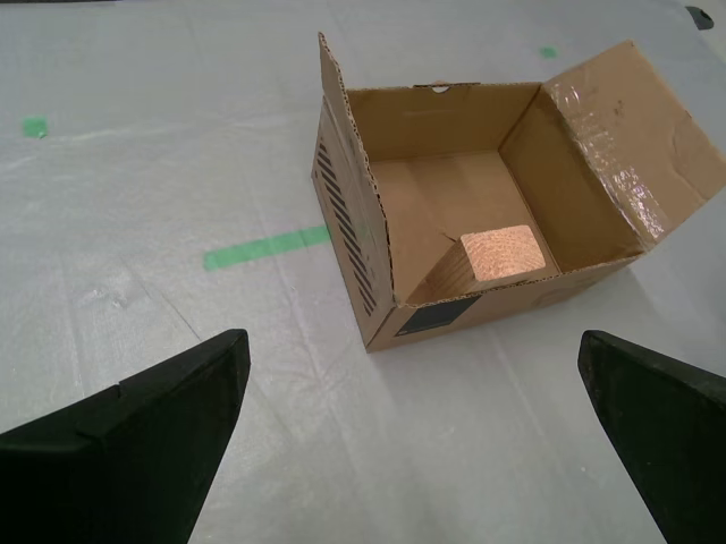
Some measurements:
- What is the distance between the camera and pixel (268, 290)?
- 333 millimeters.
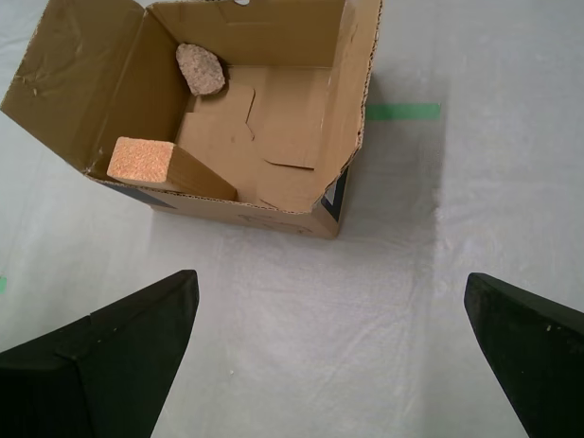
- What is the distance between the camera and pixel (17, 227)?
- 444 millimeters.
